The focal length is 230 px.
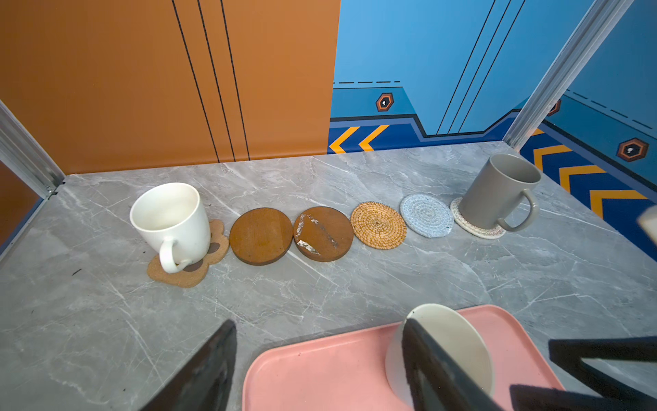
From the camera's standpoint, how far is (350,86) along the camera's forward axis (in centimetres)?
51.7

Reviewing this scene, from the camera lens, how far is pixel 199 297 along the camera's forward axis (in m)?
0.337

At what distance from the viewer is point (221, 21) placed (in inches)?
15.51

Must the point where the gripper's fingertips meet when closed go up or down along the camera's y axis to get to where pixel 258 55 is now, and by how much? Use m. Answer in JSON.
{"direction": "up", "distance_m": 0.310}

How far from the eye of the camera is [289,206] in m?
0.465

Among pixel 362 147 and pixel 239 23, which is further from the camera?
pixel 362 147

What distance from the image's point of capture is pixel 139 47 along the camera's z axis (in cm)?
39.2

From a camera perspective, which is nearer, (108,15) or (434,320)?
(434,320)

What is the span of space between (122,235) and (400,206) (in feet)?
1.690

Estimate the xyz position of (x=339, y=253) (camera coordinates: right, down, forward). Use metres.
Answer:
(0.033, 0.082, 0.387)

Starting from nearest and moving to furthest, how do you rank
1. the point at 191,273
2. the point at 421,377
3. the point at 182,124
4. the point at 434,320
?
the point at 421,377
the point at 434,320
the point at 191,273
the point at 182,124

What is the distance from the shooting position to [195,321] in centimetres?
31.6

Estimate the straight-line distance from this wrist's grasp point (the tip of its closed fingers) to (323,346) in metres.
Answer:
0.243

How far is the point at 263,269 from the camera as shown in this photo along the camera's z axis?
14.65 inches

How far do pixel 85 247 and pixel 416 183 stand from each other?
25.16 inches

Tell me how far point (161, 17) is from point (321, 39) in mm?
269

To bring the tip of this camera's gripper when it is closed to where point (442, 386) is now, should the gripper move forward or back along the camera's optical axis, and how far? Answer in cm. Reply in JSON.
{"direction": "back", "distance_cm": 2.9}

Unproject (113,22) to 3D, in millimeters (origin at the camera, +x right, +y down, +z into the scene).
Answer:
(-327, -266, 365)

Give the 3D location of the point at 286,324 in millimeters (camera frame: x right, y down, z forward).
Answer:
(-46, 160, 320)

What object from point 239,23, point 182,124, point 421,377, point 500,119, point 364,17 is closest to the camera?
point 421,377

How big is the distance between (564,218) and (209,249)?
28.25 inches

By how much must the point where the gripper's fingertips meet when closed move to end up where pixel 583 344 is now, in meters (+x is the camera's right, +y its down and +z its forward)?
(0.174, 0.036, 0.057)

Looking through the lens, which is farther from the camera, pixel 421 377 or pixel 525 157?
pixel 525 157

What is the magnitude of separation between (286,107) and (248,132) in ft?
0.343

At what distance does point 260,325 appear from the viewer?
1.043ft

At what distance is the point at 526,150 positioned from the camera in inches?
27.50

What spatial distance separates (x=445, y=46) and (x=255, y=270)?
0.579m
